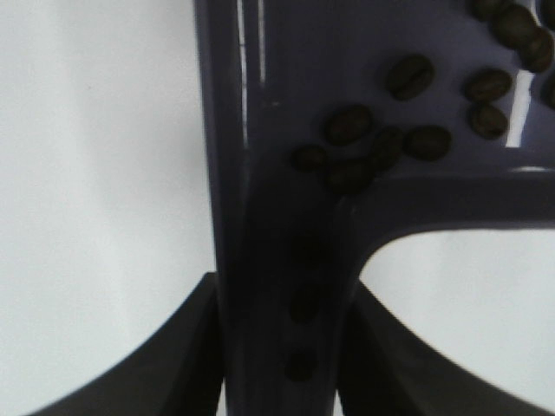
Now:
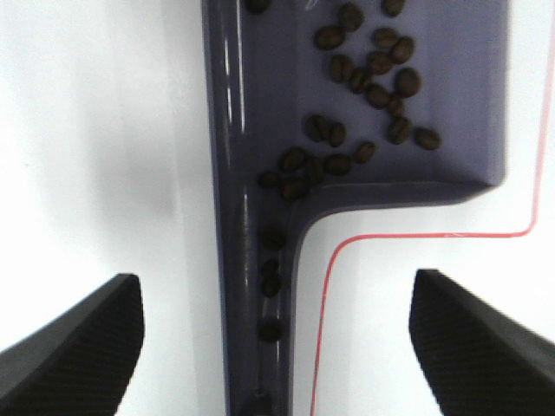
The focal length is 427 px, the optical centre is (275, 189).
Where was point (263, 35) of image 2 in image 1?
out of view
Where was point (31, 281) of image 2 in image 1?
[92, 196]
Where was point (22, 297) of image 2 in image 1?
[83, 211]
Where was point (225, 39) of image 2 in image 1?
out of view
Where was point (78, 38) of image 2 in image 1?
out of view
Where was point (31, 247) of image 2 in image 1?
[94, 164]
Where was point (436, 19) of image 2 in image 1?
out of view
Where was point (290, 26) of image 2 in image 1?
out of view
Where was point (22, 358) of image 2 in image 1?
on the gripper
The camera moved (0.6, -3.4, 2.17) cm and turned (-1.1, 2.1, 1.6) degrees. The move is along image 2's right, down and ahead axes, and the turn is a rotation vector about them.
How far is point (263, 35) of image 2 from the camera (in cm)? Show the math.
Same point in image 1: out of view, so can't triangulate
Depth by eye ≈ 14.6 cm
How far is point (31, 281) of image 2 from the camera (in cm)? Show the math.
Same point in image 1: (92, 196)
Lens distortion: small
With the camera's turn undone = (92, 196) rotated by (1.1, -2.1, -1.6) degrees = (73, 193)
Shift in y = 193 - 281 = -88 px
Pixels from centre = 193 - 189 = 4 px
Depth = (focal length · move down - pixels from centre · move ahead) / shift = (427 · (-3.4) - 4 · 2.17) / (-88) = (-1451.8 - 8.68) / (-88) = -1460.48 / (-88) = 16.6 cm
